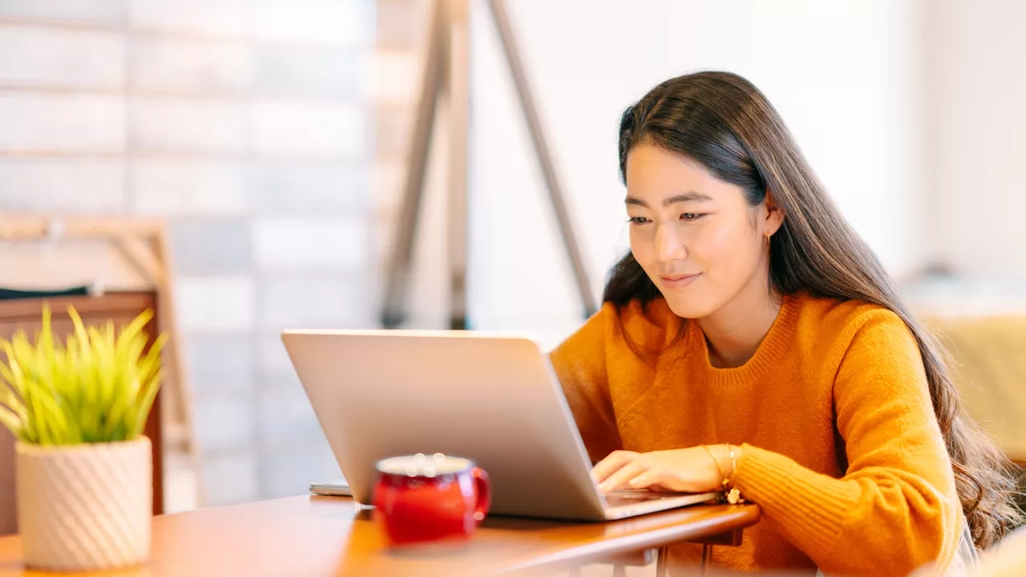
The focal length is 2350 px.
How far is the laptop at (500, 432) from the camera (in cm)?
186.8
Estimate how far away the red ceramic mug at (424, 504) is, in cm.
174.7
